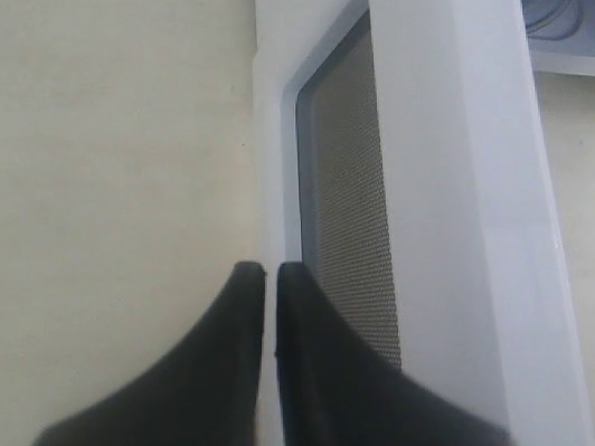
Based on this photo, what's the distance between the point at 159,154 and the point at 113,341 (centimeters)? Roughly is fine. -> 13
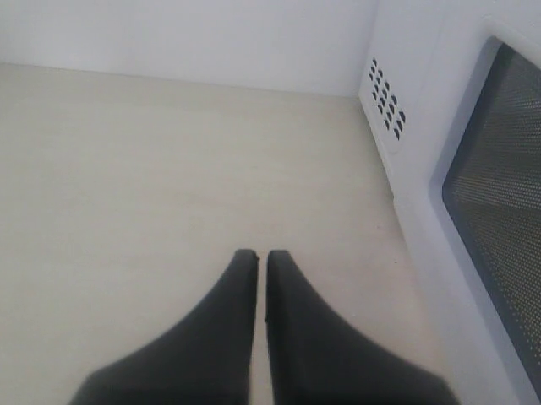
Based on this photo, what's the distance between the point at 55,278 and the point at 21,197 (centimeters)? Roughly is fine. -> 12
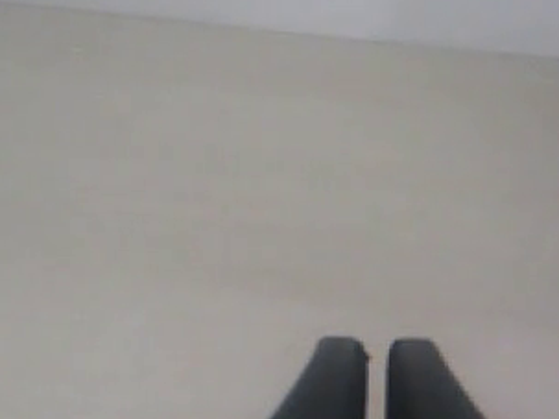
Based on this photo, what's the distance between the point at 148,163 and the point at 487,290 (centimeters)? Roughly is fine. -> 21
